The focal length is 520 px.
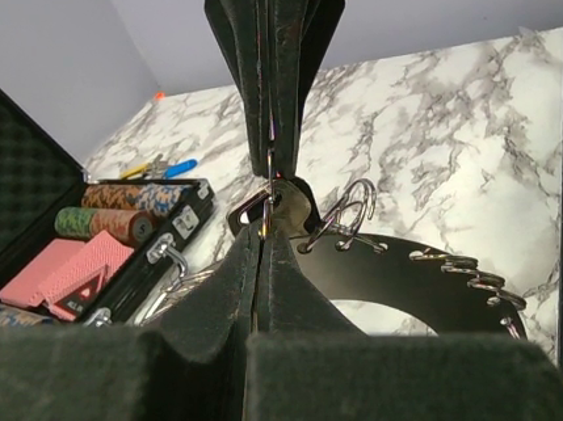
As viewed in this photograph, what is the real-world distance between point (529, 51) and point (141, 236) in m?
0.498

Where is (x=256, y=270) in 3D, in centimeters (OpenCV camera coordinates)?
(-0.5, 1.3, 11.1)

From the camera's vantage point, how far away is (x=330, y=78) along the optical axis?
74.8 cm

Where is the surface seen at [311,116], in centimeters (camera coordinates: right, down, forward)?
(4.0, -12.5, 67.5)

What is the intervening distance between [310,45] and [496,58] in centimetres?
52.5

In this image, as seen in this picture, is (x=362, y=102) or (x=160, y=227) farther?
(x=362, y=102)

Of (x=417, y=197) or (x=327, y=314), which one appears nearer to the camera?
(x=327, y=314)

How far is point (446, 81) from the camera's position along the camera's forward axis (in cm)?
61.4

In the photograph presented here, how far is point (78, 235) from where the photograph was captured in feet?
1.944

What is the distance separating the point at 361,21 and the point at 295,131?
671mm

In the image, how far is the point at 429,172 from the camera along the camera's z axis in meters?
0.491

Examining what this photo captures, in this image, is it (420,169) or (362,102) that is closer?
(420,169)

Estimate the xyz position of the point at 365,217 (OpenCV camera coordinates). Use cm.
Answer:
(7.8, 0.6, 47.6)

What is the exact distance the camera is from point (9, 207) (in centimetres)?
62.7

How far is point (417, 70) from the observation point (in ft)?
2.177

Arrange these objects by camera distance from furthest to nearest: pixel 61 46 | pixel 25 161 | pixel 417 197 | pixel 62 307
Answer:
pixel 61 46 → pixel 25 161 → pixel 62 307 → pixel 417 197

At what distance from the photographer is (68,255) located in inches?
22.41

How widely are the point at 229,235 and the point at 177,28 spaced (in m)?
0.521

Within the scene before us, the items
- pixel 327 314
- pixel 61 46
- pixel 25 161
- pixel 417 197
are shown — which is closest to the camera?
pixel 327 314

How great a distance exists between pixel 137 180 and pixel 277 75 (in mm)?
517

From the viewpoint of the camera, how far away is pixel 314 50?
0.171 m

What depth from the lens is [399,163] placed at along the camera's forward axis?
52.1 centimetres

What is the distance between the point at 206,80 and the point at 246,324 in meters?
0.921
